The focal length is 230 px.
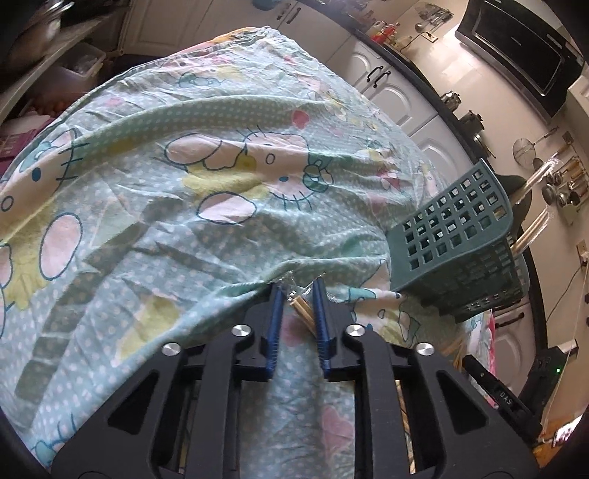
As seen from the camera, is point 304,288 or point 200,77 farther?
point 200,77

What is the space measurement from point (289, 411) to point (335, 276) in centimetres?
8.6

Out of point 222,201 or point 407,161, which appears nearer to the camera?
point 222,201

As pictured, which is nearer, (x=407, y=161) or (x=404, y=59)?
(x=407, y=161)

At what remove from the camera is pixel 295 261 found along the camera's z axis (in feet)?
0.43

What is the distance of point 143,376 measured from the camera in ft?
0.16

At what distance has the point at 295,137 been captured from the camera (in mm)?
191

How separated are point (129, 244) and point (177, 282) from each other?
3.0 cm

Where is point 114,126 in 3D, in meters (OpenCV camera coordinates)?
(-0.108, -0.065, 0.092)

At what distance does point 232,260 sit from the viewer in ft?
0.36

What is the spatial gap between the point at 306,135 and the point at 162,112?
13.4cm

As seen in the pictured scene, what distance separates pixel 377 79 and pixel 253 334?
1.23m

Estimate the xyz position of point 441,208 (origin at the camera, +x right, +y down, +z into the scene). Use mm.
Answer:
(126, -23, 164)

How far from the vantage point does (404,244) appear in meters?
0.19

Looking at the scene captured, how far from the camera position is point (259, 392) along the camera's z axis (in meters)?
0.09

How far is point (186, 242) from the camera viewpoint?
0.10 m

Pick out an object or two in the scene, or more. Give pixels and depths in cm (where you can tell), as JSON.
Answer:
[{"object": "dark counter", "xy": [434, 100], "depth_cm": 65.9}, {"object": "microwave", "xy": [515, 48]}]

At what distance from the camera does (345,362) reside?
67 millimetres
